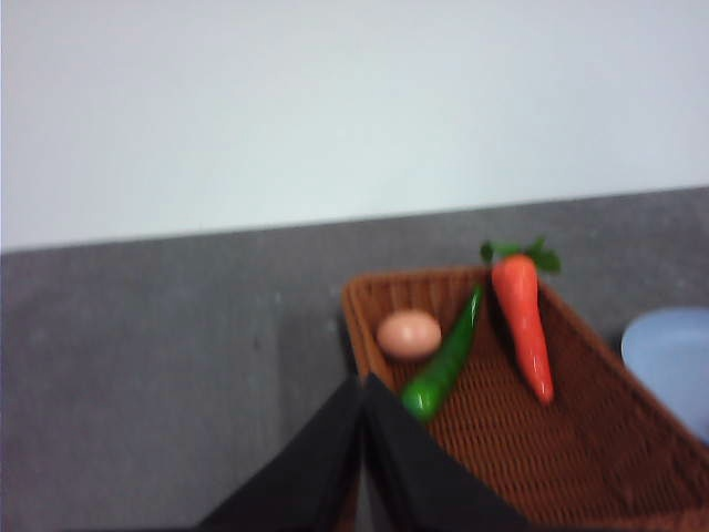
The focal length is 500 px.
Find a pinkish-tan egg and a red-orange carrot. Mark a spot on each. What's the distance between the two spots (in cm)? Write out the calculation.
Pinkish-tan egg: at (410, 333), depth ≈ 44.3 cm
Red-orange carrot: at (515, 285), depth ≈ 45.9 cm
Gap across the image ≈ 10.6 cm
Depth gap = 45.9 - 44.3 = 1.6 cm
Straight-line distance = √(gap across the image² + depth gap²) = √(10.6² + 1.6²) = 10.7 cm
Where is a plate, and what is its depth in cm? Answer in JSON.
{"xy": [666, 343], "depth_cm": 48.8}
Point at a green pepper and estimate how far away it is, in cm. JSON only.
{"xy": [424, 394], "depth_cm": 37.6}
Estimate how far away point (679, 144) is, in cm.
86.0
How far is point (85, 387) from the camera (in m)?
0.450
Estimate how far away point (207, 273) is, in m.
0.630
